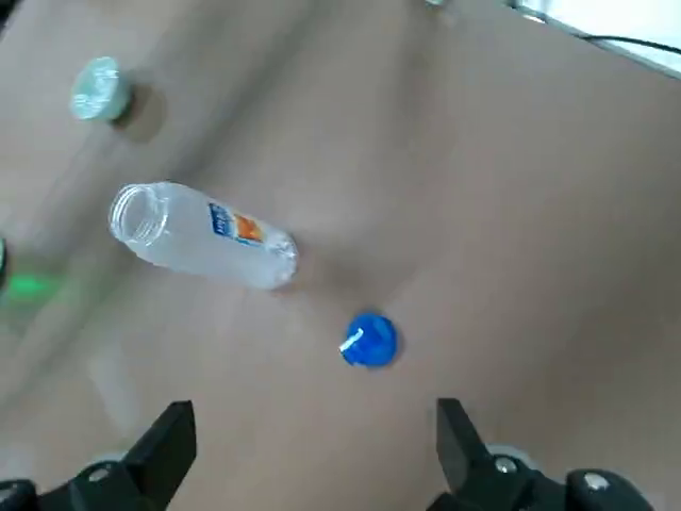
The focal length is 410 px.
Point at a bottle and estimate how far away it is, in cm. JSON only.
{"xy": [176, 228], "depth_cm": 39.9}
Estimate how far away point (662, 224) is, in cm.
40.0
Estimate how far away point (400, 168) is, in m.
0.543
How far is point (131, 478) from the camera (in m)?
0.097
